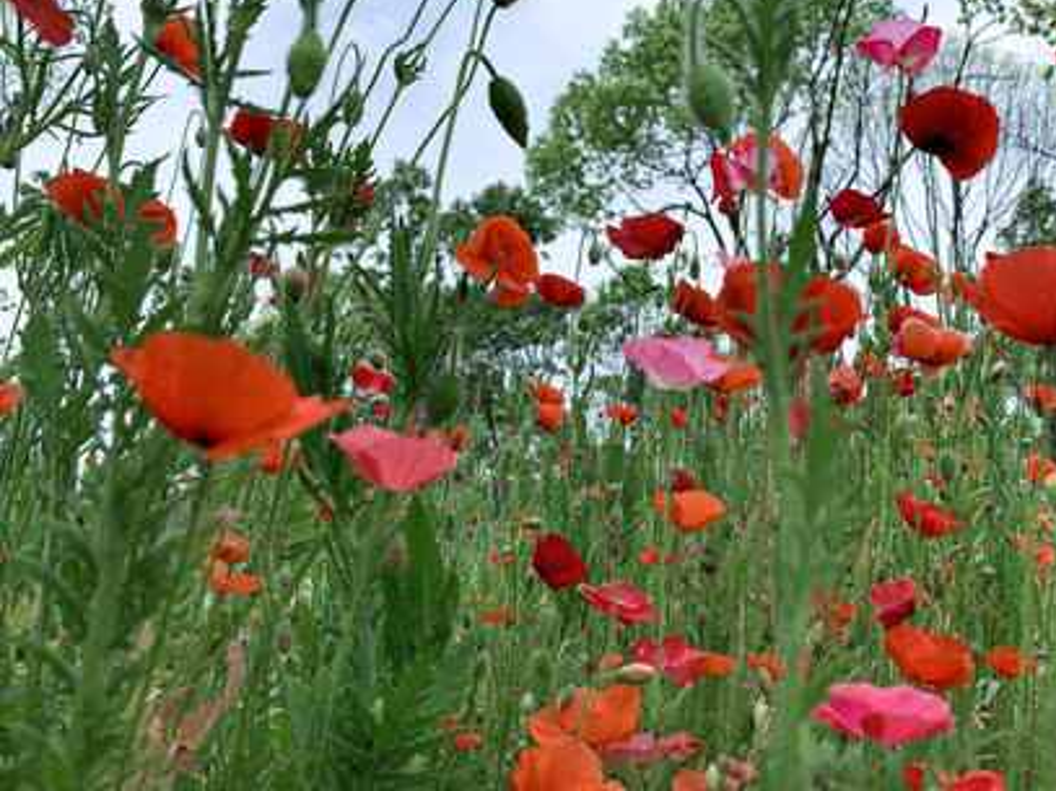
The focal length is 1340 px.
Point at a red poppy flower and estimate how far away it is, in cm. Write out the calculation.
Pixel: (219, 392)
Edges: (112, 359), (348, 411)
Size in the image = √((348 − 112)² + (411 − 359)²) = 242 px
True size ≈ 7.5 cm
Distance from the camera = focal length × true size ÷ size in the image = 1340 × 7.5 ÷ 242 = 41.5 cm
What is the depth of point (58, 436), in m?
0.608
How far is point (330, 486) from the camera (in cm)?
56.1
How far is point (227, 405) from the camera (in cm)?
41.9
